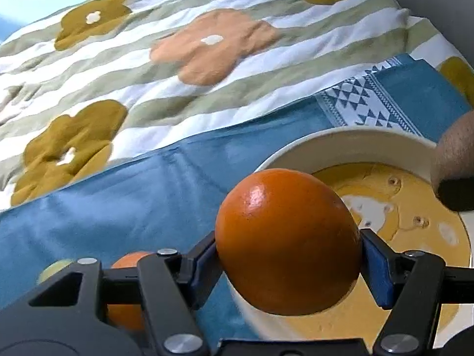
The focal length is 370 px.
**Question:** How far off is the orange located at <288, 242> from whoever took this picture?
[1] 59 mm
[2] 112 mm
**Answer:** [2] 112 mm

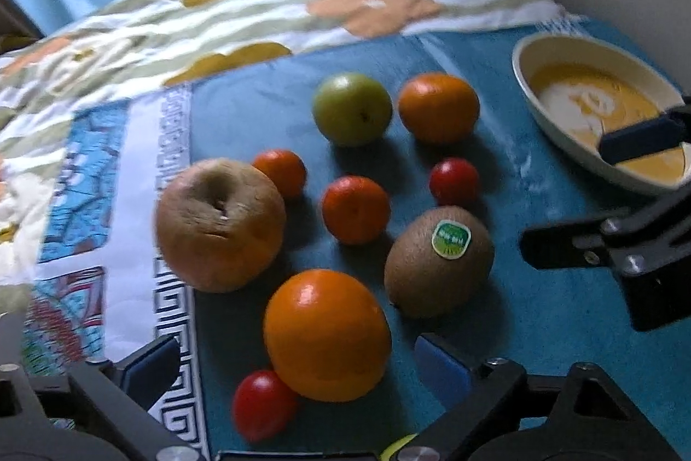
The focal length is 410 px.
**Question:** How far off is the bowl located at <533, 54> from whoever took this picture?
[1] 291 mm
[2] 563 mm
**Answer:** [1] 291 mm

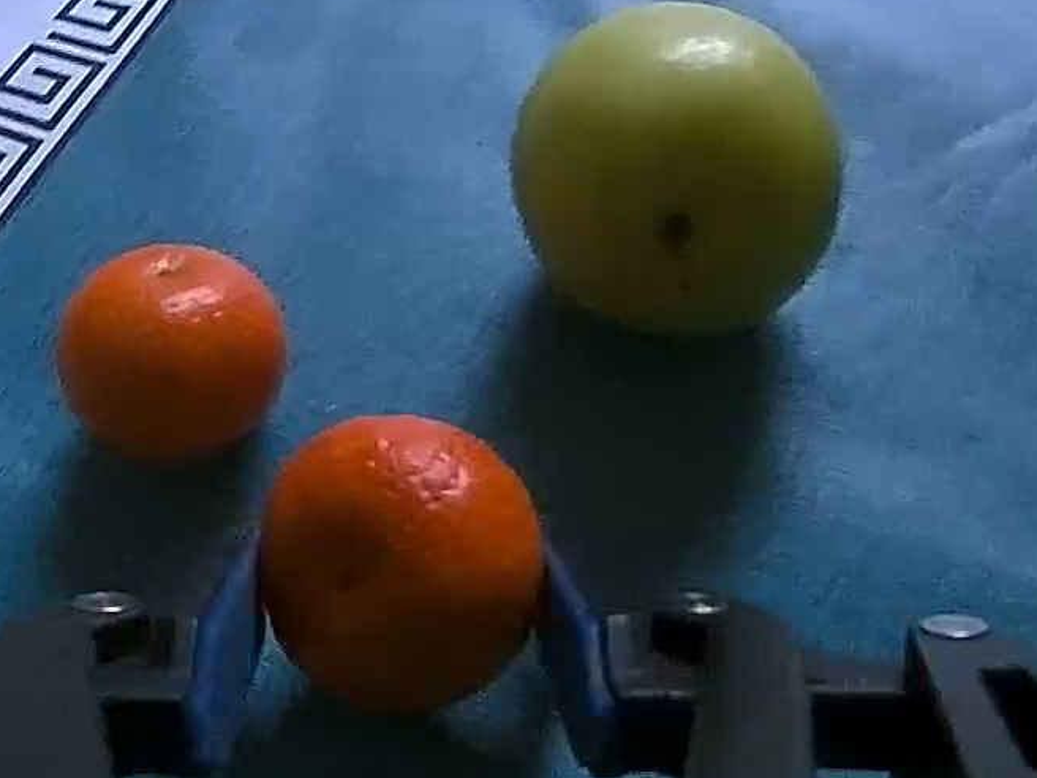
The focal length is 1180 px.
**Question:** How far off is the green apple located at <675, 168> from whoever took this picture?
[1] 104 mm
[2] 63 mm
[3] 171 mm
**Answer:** [3] 171 mm

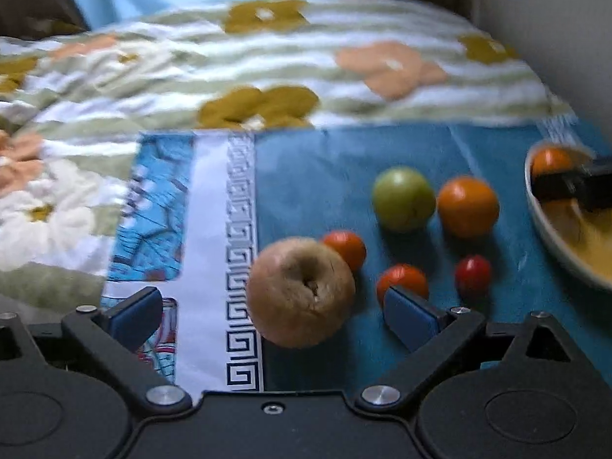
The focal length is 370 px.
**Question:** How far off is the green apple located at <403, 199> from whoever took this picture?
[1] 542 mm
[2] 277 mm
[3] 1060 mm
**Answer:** [2] 277 mm

